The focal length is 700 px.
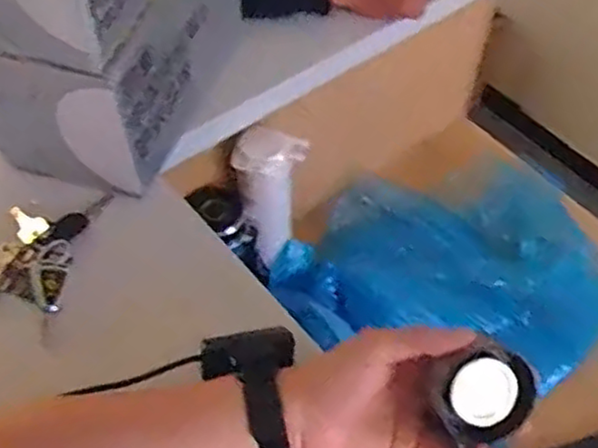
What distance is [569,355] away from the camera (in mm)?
870

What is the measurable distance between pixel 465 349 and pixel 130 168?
1.081 ft

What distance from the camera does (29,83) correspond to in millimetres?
586

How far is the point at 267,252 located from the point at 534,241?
37.3cm

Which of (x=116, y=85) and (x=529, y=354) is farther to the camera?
(x=529, y=354)

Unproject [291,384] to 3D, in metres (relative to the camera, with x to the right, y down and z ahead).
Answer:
(-0.005, 0.111, 0.480)

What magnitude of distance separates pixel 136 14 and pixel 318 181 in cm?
49.2

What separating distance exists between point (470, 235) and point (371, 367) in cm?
54.7

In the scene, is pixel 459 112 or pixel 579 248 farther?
pixel 459 112

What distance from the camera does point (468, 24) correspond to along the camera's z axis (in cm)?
98.2

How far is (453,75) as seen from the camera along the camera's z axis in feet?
3.345

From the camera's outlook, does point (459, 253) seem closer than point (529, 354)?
No

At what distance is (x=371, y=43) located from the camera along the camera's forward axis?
0.805m

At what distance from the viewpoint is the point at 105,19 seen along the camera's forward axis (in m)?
0.508

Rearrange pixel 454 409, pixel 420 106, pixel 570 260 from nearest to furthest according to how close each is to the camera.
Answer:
pixel 454 409 → pixel 570 260 → pixel 420 106

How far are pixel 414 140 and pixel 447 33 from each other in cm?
16.0

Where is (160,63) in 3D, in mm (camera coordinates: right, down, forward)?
(-119, -138, 596)

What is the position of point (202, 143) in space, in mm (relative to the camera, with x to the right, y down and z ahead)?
(-101, -84, 728)

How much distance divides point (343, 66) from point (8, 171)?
38.2 centimetres

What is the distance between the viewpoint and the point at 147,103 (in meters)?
0.602

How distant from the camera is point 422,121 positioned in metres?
1.038

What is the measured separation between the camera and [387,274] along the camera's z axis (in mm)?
932

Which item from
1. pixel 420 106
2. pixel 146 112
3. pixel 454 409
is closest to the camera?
pixel 454 409
